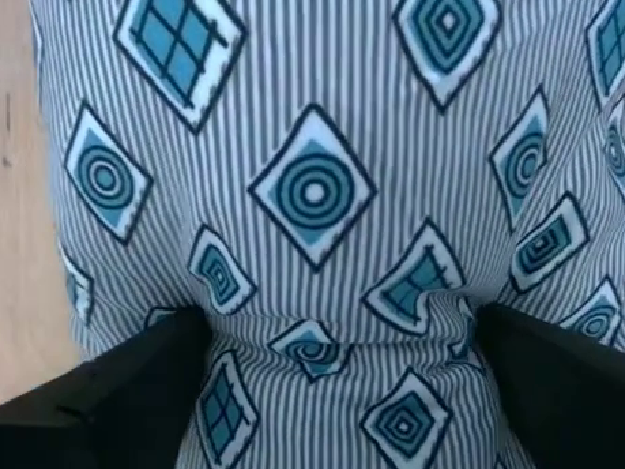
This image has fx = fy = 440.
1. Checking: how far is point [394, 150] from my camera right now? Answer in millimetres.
75 millimetres.
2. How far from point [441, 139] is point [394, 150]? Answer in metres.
0.009 metres.
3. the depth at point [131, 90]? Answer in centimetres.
7.3 centimetres.
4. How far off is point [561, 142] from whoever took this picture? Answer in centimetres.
8.8 centimetres.
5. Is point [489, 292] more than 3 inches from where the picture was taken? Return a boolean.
True
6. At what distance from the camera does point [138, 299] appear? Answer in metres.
0.088 metres.
